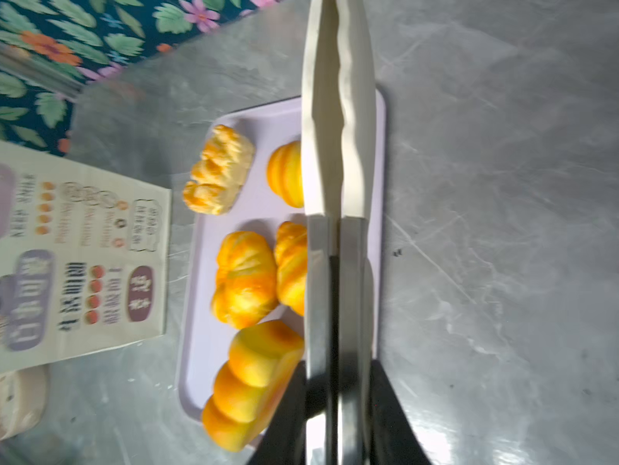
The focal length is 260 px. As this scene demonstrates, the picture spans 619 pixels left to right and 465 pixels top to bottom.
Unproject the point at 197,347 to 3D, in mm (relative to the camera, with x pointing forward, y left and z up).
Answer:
(377, 148, -146)

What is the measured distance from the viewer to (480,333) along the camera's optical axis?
0.696ft

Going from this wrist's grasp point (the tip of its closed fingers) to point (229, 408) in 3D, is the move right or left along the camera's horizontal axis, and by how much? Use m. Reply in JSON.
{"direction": "left", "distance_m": 0.078}

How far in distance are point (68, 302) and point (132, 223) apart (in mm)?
111

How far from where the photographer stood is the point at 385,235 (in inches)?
10.36

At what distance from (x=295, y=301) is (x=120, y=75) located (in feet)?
2.124

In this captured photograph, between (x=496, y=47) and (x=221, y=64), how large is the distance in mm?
391

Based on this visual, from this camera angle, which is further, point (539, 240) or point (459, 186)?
point (459, 186)

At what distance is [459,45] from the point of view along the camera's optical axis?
0.808 ft

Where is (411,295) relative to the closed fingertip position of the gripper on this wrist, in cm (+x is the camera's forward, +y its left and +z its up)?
(14.9, -9.0, -0.9)

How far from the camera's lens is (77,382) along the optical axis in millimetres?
520

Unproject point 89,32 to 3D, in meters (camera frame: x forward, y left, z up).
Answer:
(0.537, 0.417, 0.358)

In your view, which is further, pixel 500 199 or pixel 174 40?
pixel 174 40

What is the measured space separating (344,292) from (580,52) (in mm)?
298

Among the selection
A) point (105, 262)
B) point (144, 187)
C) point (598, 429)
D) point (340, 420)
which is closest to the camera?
point (340, 420)

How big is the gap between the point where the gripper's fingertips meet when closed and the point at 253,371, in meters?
0.168

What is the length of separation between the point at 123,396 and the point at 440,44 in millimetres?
631

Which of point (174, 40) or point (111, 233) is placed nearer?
point (111, 233)

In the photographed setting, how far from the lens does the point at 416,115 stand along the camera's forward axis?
0.855 feet

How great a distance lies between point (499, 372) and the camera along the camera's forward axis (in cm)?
20.3

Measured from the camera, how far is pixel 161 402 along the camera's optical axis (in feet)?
1.329

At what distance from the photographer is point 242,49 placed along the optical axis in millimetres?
411

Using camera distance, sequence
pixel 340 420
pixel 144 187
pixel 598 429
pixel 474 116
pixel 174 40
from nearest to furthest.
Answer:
1. pixel 340 420
2. pixel 598 429
3. pixel 474 116
4. pixel 144 187
5. pixel 174 40

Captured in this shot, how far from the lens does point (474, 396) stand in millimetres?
210

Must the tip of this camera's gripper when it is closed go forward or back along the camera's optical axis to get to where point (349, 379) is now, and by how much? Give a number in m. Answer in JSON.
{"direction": "back", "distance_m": 0.019}

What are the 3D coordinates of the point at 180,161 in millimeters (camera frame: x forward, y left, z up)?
(451, 208, 110)

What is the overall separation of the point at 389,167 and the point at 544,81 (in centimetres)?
15.0
